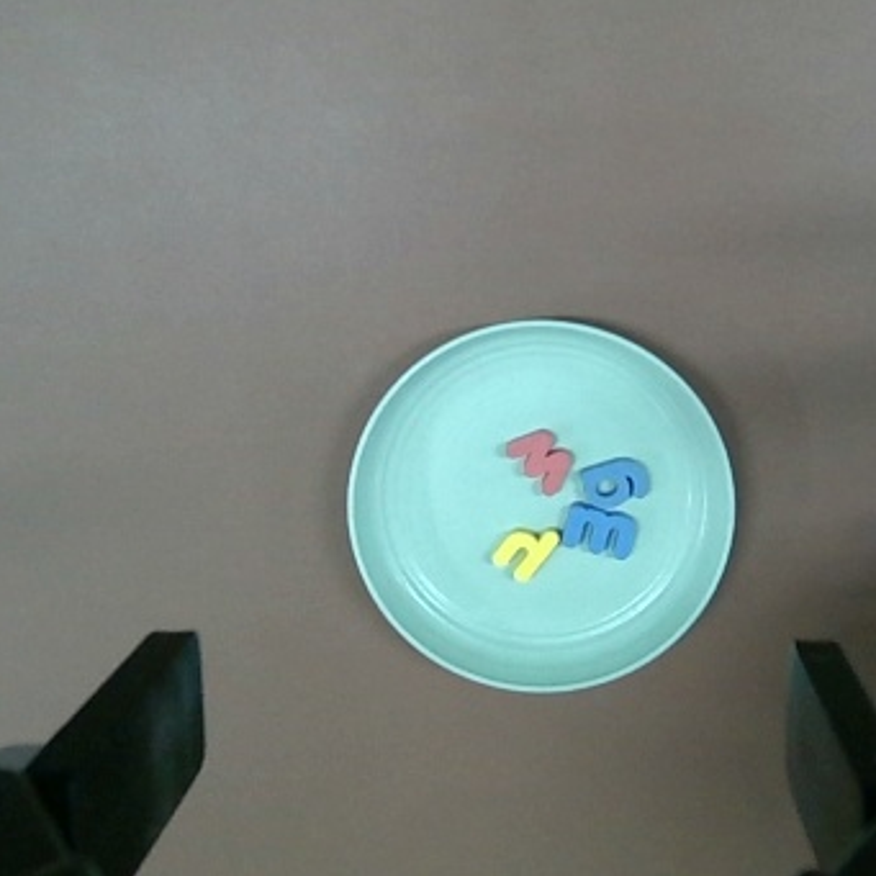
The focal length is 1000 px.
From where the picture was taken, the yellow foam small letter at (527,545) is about 53.3 centimetres away.
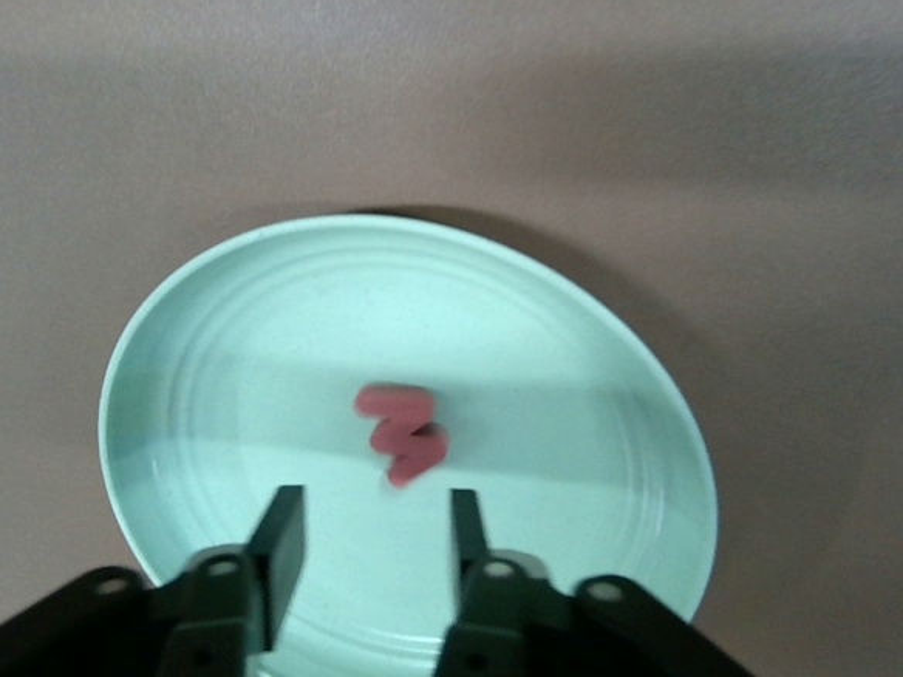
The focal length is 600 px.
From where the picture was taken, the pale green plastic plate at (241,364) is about 20.6 centimetres away.
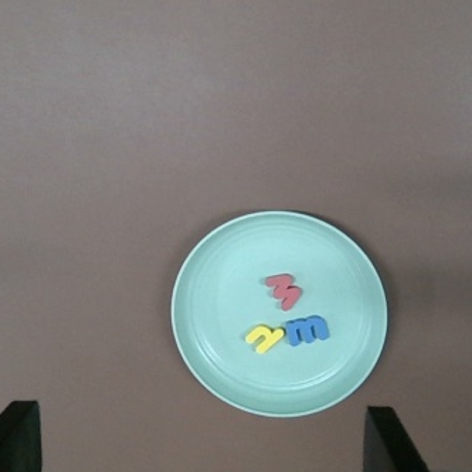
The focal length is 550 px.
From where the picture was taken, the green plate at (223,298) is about 53.4 centimetres away.
